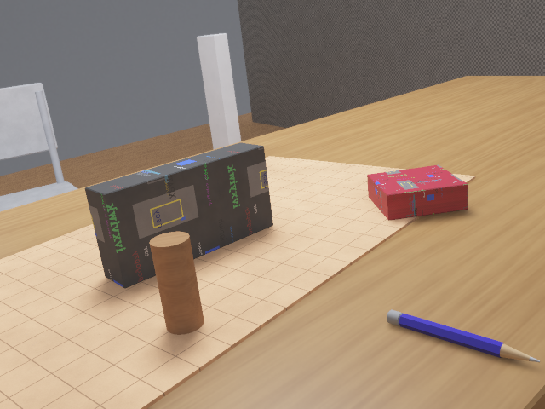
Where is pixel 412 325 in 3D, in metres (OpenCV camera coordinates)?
(0.095, 0.082, 0.376)

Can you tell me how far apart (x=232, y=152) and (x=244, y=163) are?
0.053 feet

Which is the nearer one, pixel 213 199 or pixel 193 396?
pixel 193 396

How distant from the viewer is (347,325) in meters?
0.40

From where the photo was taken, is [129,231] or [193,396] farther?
[129,231]

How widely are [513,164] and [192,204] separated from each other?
1.431 feet

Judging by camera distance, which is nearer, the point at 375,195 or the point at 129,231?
the point at 129,231

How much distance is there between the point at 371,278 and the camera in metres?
0.46

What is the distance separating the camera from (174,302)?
0.40m

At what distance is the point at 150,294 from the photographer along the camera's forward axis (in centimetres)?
47.2

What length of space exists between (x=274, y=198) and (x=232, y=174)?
5.77 inches

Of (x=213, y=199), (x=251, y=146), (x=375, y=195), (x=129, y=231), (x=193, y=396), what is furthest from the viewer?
(x=375, y=195)

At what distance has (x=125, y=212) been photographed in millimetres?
475

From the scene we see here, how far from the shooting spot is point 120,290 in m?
0.48

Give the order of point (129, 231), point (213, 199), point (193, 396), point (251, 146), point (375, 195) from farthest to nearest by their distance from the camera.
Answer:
point (375, 195)
point (251, 146)
point (213, 199)
point (129, 231)
point (193, 396)

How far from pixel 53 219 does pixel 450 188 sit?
1.602 ft

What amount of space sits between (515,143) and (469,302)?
482 mm

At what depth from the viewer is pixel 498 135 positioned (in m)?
0.87

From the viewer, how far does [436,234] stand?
530 mm

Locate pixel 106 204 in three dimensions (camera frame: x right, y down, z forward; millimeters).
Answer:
(-138, 0, 463)

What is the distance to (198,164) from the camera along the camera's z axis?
1.713 ft

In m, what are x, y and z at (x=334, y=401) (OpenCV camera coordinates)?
(0.036, 0.114, 0.320)

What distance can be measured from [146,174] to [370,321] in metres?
0.24
